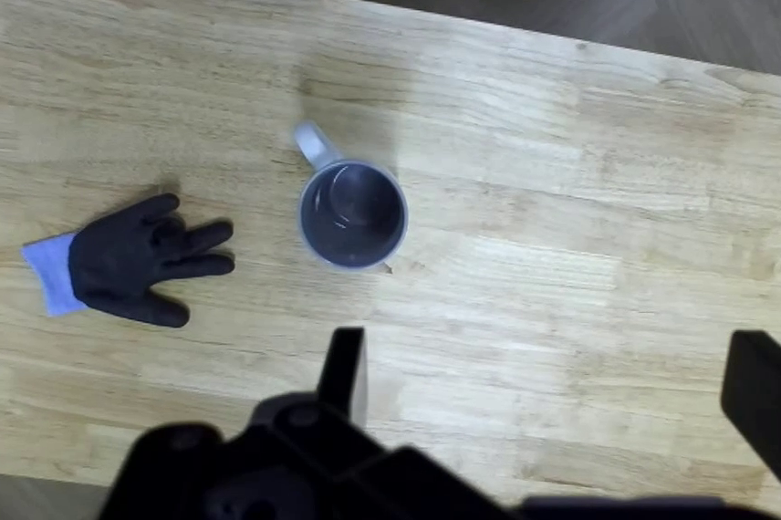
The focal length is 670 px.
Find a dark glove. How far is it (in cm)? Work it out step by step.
Position in the image: (129, 261)
Edges: (46, 308), (230, 236)
Size in the image = sqrt((230 - 46)**2 + (308 - 236)**2) = 198 px
Real size ~ 19.0 cm
Depth = focal length * real size / size in the image = 670 * 19.0 / 198 = 64.3 cm
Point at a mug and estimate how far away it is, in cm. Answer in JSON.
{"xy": [352, 212], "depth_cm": 61.2}
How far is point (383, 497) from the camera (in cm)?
8.8
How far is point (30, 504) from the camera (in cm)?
145.6
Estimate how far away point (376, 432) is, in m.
0.69
